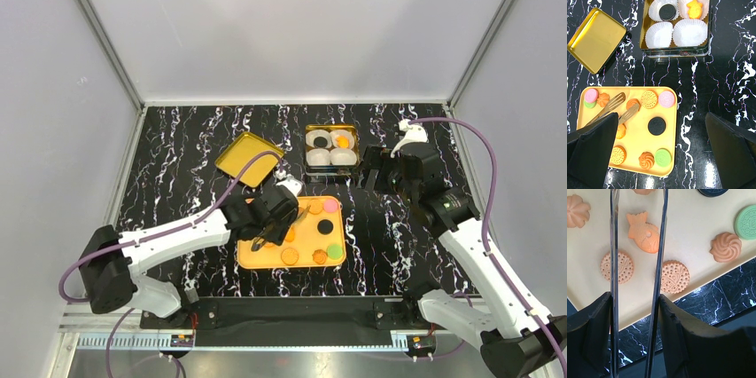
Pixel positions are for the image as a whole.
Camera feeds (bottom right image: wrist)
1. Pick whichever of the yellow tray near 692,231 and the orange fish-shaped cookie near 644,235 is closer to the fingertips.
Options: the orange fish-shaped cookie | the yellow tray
the orange fish-shaped cookie
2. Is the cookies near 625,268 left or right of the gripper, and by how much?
0.015m left
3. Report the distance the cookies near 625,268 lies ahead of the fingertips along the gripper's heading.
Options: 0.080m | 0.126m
0.080m
